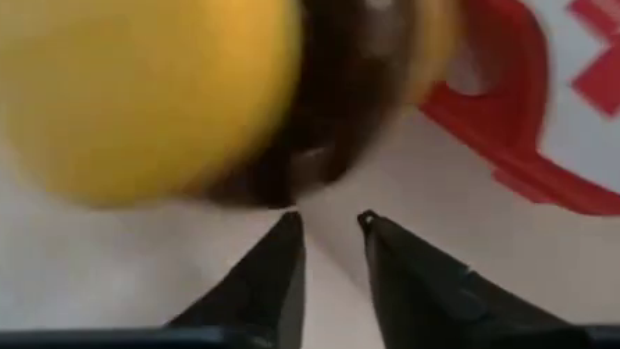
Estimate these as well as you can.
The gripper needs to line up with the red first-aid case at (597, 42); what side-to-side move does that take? 9.3 centimetres to the right
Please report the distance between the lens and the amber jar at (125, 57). 6.3 centimetres
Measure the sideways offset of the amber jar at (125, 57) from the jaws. 3.4 centimetres to the left
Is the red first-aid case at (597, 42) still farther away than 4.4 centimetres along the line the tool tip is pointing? yes
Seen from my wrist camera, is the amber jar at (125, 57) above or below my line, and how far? 4.7 centimetres up
